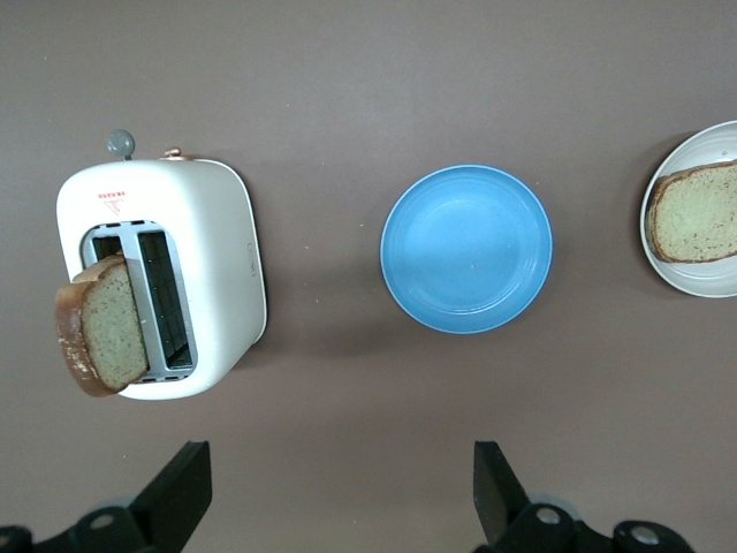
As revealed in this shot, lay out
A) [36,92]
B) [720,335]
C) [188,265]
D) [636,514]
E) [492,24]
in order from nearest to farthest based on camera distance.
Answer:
1. [188,265]
2. [492,24]
3. [36,92]
4. [720,335]
5. [636,514]

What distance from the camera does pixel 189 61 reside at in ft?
1.64

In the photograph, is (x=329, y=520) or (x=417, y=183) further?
(x=329, y=520)

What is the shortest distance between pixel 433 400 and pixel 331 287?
202mm

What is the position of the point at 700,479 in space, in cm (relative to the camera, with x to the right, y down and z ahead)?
(44.7, 27.0, 60.2)

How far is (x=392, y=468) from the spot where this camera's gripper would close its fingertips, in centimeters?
49.5

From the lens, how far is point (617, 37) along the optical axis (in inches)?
18.91

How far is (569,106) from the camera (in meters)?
0.50

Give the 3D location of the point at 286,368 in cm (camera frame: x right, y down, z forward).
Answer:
(-11.3, 11.4, 58.7)

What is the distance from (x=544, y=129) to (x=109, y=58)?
0.50m

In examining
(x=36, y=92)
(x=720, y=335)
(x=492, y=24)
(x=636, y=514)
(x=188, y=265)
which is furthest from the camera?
(x=636, y=514)

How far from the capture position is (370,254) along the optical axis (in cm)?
54.7

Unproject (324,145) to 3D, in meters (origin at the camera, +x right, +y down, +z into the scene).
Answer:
(-0.056, -0.158, 0.518)

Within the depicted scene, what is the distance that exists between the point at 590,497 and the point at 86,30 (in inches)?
33.92

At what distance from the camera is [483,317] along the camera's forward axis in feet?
1.79

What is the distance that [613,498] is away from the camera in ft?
2.02

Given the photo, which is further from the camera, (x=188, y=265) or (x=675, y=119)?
(x=675, y=119)

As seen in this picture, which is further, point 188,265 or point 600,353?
point 600,353

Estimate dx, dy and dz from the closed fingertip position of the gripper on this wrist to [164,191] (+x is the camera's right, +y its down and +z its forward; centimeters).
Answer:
(-16.7, -13.9, 21.4)

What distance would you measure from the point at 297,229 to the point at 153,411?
328 mm

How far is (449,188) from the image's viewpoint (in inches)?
20.25

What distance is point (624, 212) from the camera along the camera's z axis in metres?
0.52

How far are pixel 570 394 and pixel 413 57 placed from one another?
1.506 ft

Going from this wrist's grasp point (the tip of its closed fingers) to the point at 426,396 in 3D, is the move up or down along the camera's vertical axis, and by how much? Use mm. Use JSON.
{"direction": "down", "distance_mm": 90}

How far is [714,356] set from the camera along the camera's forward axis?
0.56 meters

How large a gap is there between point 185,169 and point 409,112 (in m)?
0.25

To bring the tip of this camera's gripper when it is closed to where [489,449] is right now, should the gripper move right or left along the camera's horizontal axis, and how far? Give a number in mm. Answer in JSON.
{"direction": "right", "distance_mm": 47}
